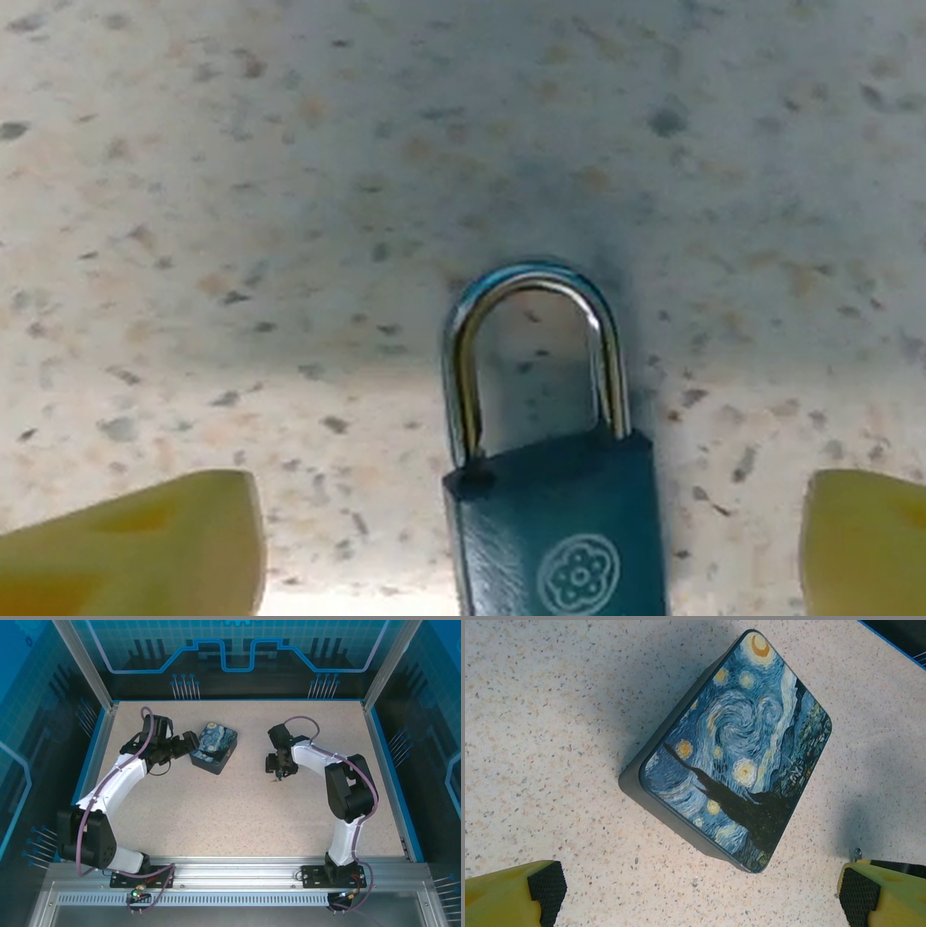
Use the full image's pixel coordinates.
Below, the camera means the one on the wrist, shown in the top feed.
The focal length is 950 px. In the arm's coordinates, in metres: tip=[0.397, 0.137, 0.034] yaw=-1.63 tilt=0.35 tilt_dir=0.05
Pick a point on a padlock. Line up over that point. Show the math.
Padlock: pixel (555, 542)
Going straight down, the gripper lands at: (535, 453)
Gap right in the picture ≈ 0.003 m
Gap up in the picture ≈ -0.009 m
Picture right, in the arm's axes = (cos(yaw), sin(yaw)) = (cos(-1.63), sin(-1.63)) = (-0.059, -0.998)
Picture up, in the arm's axes = (-sin(yaw), cos(yaw)) = (0.998, -0.059)
Move = gap right · picture right + gap up · picture up = 0.003 · (-0.059, -0.998) + (-0.009) · (0.998, -0.059) = (-0.009, -0.002) m
New position = tip + move = (0.397, 0.137) + (-0.009, -0.002) = (0.388, 0.135) m
Distance to move = √((-0.009)² + (-0.002)²) = 0.009 m
Lined up before the move (within 0.02 m)? 0.009 < 0.02, so yes
